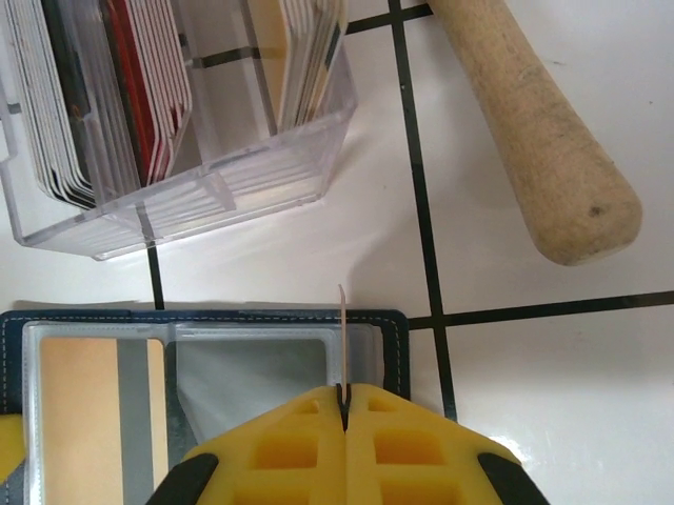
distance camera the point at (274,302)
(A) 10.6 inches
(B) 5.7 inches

(B) 5.7 inches

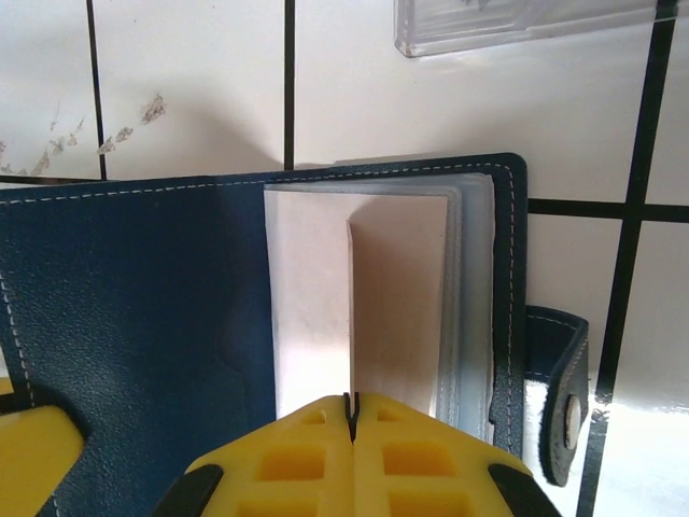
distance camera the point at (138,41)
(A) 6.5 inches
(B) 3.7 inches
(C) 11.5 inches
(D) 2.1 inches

(A) 6.5 inches

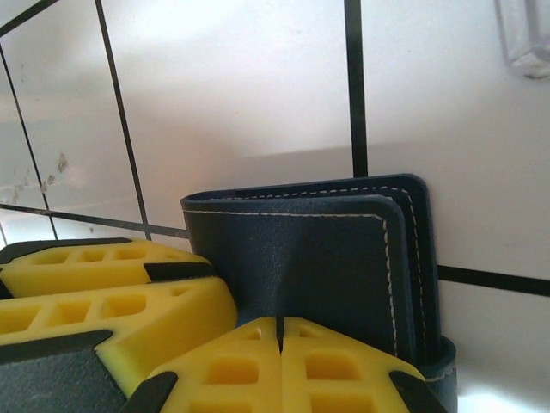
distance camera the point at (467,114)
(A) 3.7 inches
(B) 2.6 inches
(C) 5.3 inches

(B) 2.6 inches

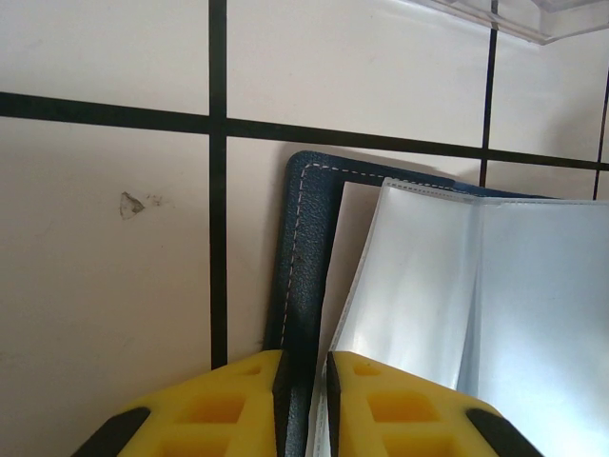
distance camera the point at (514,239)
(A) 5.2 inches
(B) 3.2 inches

(A) 5.2 inches

